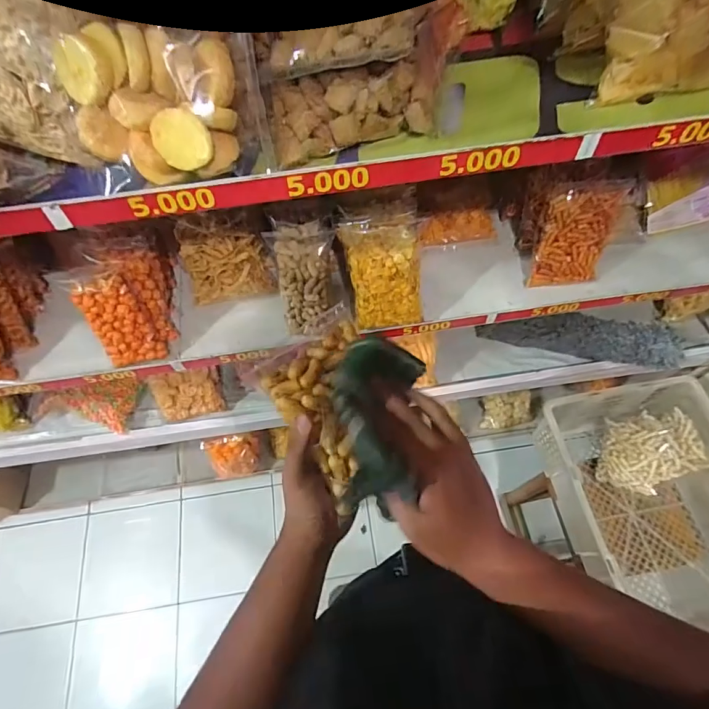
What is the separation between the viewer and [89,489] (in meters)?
1.346

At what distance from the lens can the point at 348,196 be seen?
0.616 m

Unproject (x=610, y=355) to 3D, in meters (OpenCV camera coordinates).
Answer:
(0.527, 0.002, 0.906)

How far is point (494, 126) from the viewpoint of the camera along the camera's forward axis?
1.421 feet

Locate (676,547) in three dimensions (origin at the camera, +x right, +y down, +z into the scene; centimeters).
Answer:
(69.3, 41.5, 94.6)

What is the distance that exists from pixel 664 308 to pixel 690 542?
51.3 cm

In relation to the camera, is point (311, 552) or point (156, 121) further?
point (311, 552)

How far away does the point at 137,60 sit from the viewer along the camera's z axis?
0.331 m

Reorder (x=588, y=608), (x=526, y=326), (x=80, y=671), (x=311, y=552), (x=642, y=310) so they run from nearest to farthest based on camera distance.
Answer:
(x=588, y=608), (x=311, y=552), (x=526, y=326), (x=642, y=310), (x=80, y=671)

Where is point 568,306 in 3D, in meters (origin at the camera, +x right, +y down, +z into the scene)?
(0.329, -0.074, 0.674)

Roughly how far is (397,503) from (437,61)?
41.9 centimetres

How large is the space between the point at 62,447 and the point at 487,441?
1.126 metres

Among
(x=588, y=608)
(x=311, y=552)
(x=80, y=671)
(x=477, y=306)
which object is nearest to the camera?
(x=588, y=608)

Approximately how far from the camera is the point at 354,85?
1.279 feet

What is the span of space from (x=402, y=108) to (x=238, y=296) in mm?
410

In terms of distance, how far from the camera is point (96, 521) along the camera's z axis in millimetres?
1410

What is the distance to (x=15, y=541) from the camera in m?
1.359

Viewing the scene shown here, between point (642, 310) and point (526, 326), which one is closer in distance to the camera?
point (526, 326)

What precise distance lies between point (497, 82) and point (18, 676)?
6.382ft

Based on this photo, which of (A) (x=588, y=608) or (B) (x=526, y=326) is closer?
(A) (x=588, y=608)

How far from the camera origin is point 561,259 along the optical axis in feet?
2.146

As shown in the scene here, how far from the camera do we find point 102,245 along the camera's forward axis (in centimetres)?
60.3

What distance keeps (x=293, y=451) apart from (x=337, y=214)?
0.366 meters
